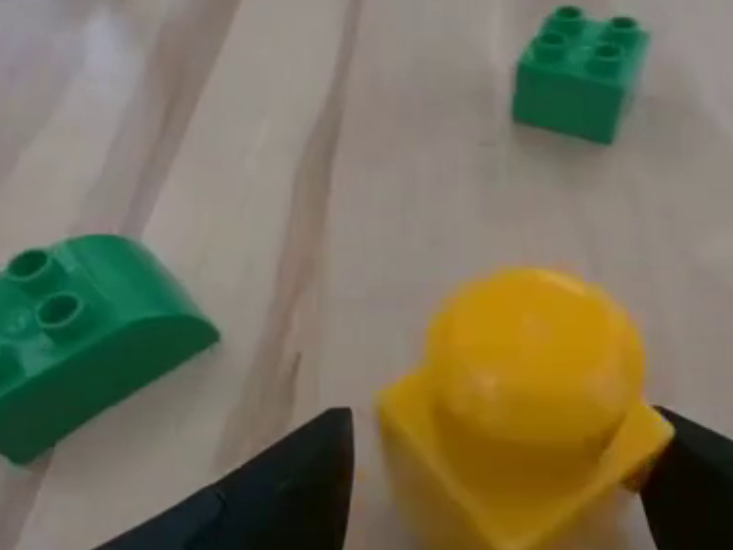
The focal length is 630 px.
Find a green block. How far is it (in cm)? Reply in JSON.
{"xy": [63, 333], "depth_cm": 11.1}
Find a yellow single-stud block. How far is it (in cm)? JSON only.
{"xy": [520, 426], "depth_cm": 6.8}
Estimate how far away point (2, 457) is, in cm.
11.8
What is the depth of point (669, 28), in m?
0.211
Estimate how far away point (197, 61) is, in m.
0.203
